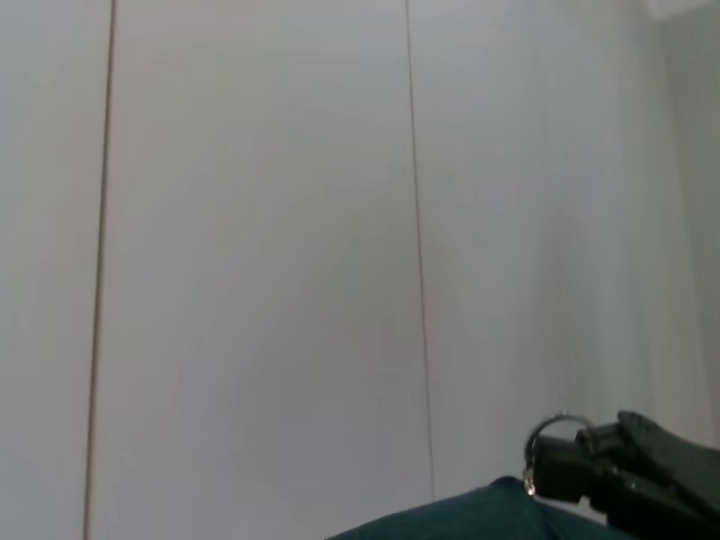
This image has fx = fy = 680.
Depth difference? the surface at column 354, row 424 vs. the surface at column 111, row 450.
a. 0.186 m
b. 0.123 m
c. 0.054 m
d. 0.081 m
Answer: a.
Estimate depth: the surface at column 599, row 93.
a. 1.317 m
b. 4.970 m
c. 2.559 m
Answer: a.
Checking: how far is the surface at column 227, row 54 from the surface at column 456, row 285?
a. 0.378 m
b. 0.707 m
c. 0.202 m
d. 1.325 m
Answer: a.
